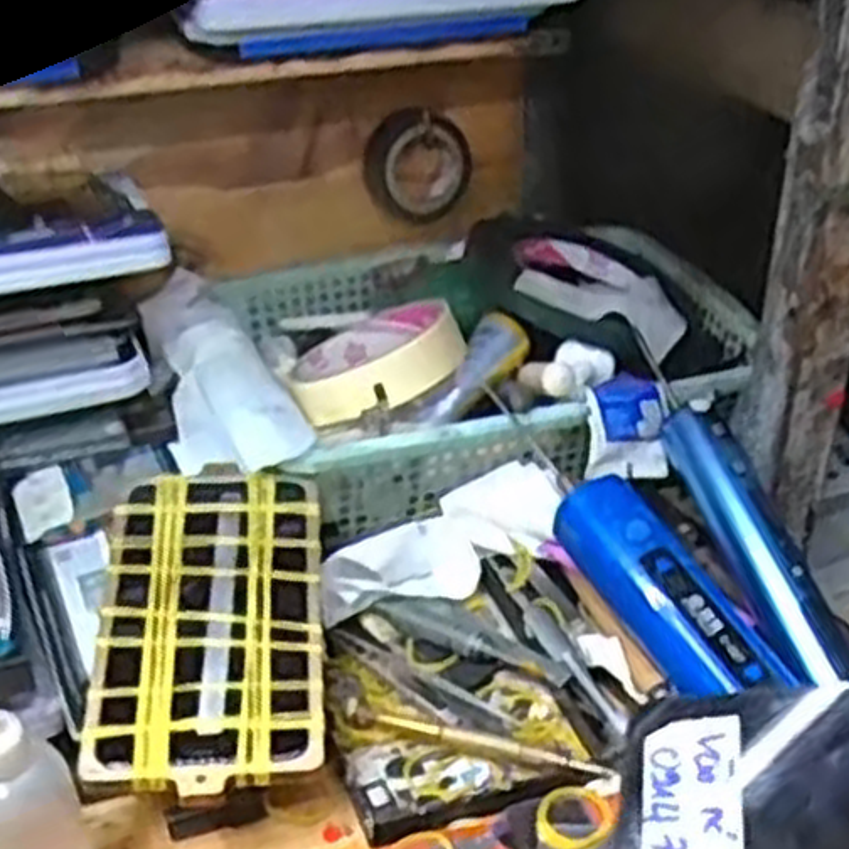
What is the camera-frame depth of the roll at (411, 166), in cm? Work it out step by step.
Edges: (417, 106), (417, 225)
Physical size across the line of sight ≈ 6.4 cm
Size in pixels = 225 - 106 = 119 px
Focal length ≈ 1240 px
Depth = focal length × physical size / size in pixels = 1240 × 6.4 / 119 = 66.7 cm
